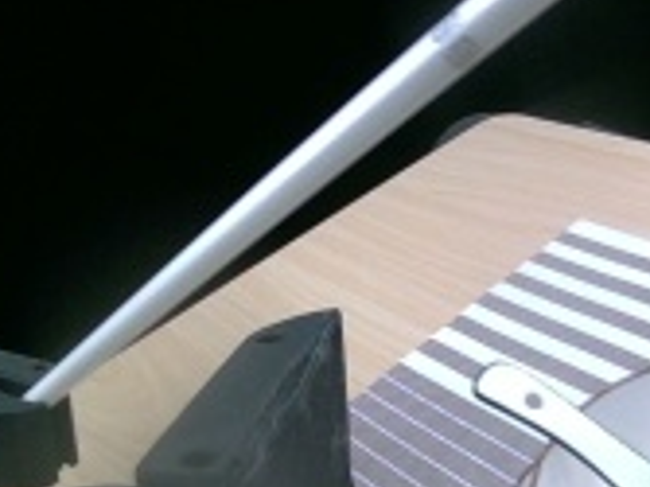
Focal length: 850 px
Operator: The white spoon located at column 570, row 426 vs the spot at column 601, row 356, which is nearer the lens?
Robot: the white spoon located at column 570, row 426
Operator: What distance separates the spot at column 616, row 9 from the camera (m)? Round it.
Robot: 1.44m
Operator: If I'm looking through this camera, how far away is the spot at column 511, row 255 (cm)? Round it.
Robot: 50cm
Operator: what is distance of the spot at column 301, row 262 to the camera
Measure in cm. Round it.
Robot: 57cm
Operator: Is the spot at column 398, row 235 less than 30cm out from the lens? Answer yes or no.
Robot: no
